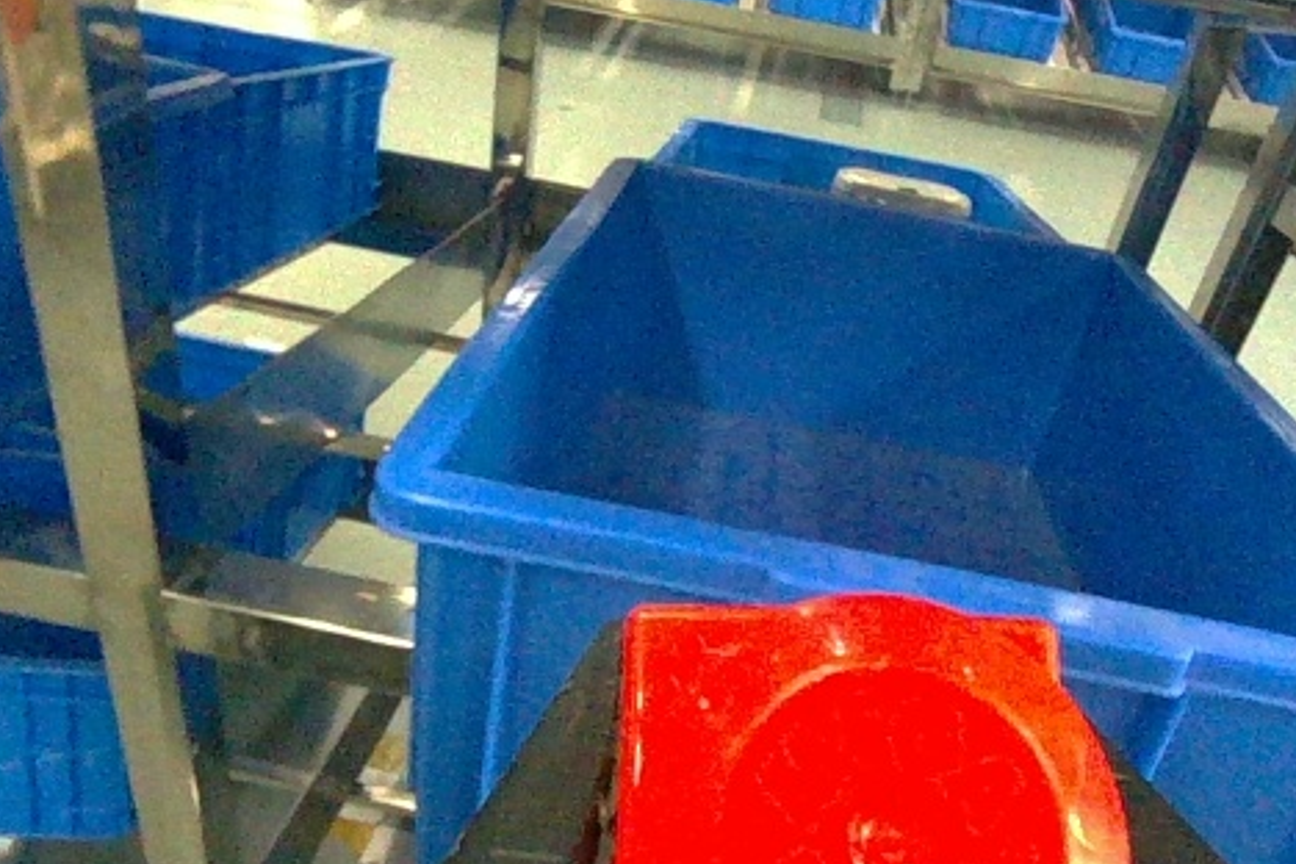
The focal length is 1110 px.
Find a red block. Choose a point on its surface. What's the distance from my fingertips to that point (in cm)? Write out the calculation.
Where the fingertips would meet: pixel (799, 659), depth ≈ 10.1 cm
Red block: pixel (862, 832), depth ≈ 6.4 cm
Forward = object depth − fingertip depth = 6.4 − 10.1 = -3.7 cm
Right of the fingertips ≈ 0.0 cm
Down from the fingertips ≈ 0.2 cm
Distance = √(forward² + right² + down²) = √((-3.7)² + 0.0² + 0.2²) = 3.7 cm
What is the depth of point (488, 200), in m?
1.20
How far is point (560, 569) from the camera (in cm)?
32.4
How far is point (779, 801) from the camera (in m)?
0.07
